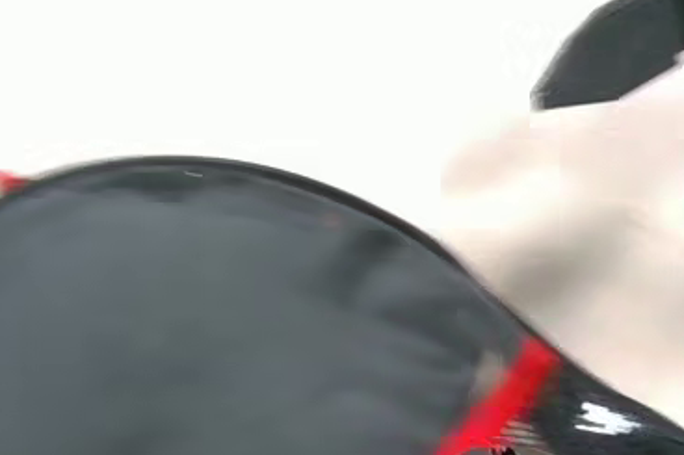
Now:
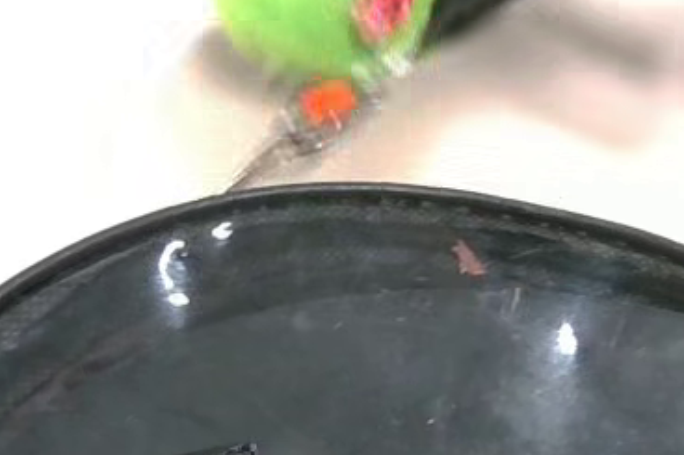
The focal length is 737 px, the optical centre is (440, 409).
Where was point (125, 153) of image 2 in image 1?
[212, 140]
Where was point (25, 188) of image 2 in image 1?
[152, 139]
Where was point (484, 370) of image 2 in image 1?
[336, 271]
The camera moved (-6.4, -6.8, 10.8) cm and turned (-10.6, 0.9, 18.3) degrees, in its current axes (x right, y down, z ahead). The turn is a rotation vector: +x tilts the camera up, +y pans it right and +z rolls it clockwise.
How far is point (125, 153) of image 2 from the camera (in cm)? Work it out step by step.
Same point in image 1: (212, 140)
Lens distortion: small
With the camera's turn undone = (212, 140) rotated by (10.6, -0.9, -18.3) degrees = (78, 71)
Shift in y = 71 - 153 = -82 px
Pixels from centre = 71 - 409 = -338 px
Depth = (focal length × move down - pixels from centre × move ahead) / shift = (737 × (-6.8) - (-338) × 10.8) / (-82) = (-5011.6 - (-3650.4)) / (-82) = -1361.2 / (-82) = 16.6 cm
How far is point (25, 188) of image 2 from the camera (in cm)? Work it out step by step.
Same point in image 1: (152, 139)
Lens distortion: small
With the camera's turn undone = (152, 139) rotated by (10.6, -0.9, -18.3) degrees = (16, 91)
Shift in y = 91 - 188 = -97 px
Pixels from centre = 91 - 409 = -318 px
Depth = (focal length × move down - pixels from centre × move ahead) / shift = (737 × (-6.8) - (-318) × 10.8) / (-97) = (-5011.6 - (-3434.4)) / (-97) = -1577.2 / (-97) = 16.3 cm
